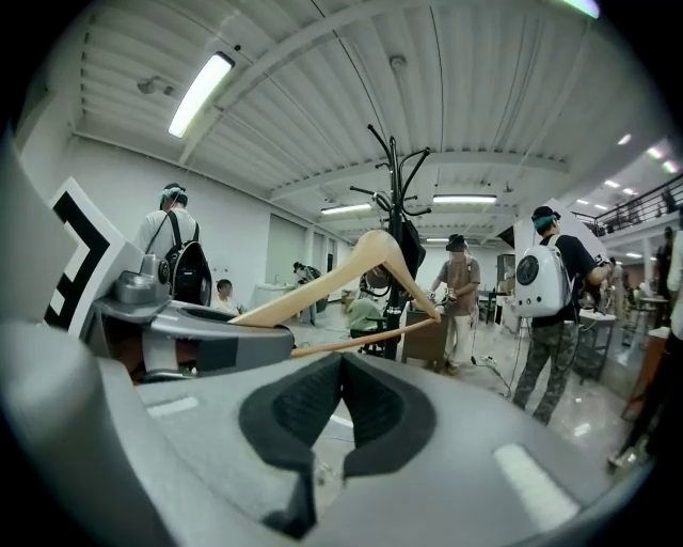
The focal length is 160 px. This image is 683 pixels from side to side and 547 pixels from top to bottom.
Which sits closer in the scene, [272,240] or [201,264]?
[201,264]

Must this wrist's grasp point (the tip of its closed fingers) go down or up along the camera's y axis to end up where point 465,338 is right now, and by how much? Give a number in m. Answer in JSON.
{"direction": "down", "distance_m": 0.721}

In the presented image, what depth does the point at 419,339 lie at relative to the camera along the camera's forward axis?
1658 millimetres

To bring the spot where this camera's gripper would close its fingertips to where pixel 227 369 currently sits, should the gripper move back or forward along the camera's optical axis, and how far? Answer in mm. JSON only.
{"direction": "back", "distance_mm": 27}

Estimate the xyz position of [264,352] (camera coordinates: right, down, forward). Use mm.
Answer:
(-56, 57, 102)

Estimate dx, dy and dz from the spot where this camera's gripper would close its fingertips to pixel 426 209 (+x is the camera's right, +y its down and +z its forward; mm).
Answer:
(344, -308, 481)

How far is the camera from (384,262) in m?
0.22

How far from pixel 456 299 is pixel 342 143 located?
255.1cm

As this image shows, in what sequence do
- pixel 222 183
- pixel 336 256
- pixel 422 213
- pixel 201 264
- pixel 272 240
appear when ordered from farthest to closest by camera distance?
pixel 336 256
pixel 272 240
pixel 222 183
pixel 201 264
pixel 422 213

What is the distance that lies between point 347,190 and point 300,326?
10.239 ft

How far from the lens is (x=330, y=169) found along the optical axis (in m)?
2.59

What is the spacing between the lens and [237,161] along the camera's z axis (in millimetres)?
2195

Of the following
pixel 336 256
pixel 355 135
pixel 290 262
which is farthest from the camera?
pixel 336 256

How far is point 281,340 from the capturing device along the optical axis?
0.376ft

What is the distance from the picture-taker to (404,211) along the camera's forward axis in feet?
1.97

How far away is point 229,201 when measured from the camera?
8.875 ft

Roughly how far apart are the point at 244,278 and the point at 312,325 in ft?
5.82

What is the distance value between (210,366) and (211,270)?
3.28 meters

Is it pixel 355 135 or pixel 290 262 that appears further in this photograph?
pixel 290 262

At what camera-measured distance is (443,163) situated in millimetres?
1822

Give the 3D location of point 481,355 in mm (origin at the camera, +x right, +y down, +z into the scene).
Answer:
(2149, 1274, 1880)

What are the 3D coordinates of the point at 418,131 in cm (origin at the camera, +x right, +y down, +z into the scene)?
(97.6, -181.4, 157.1)

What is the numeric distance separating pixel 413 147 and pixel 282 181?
2497mm

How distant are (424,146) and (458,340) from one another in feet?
8.62

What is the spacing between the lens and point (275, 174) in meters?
2.71

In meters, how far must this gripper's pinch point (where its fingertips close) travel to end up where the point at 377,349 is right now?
2.18

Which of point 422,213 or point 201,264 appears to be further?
point 201,264
